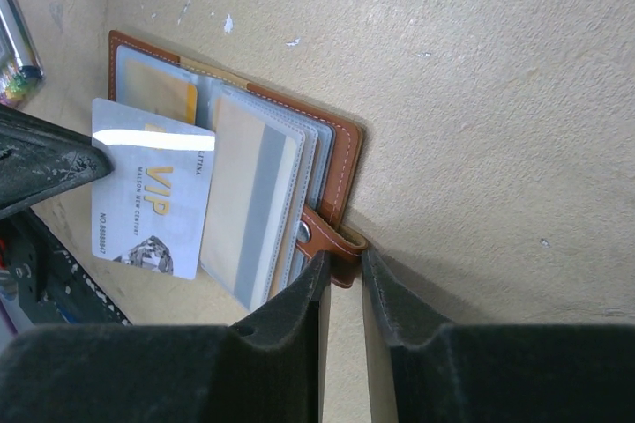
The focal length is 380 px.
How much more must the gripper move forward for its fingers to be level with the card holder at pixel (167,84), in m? ~0.079 m.
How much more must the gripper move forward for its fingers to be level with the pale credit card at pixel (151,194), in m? ~0.041 m.
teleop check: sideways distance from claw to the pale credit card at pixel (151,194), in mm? 93 mm left.
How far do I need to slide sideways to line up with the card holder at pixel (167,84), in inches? 3.3 in left.
